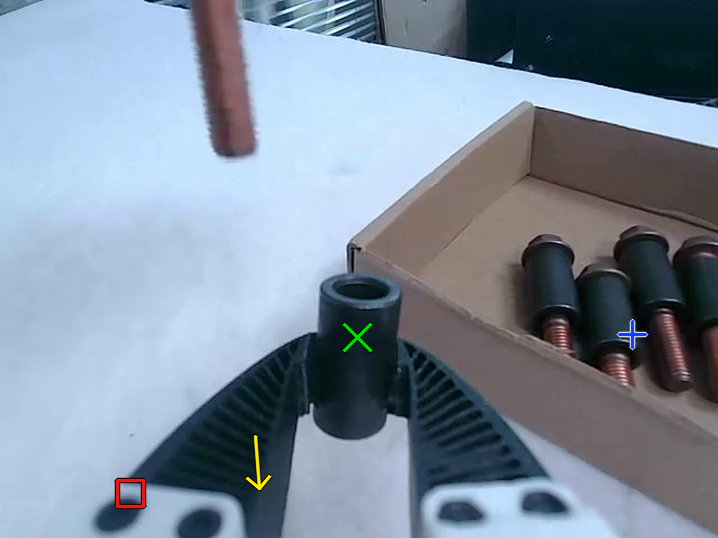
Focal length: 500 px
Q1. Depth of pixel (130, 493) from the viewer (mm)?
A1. 74 mm.

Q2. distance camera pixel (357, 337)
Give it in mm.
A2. 114 mm.

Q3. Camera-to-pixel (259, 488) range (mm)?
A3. 83 mm.

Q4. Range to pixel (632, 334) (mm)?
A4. 187 mm.

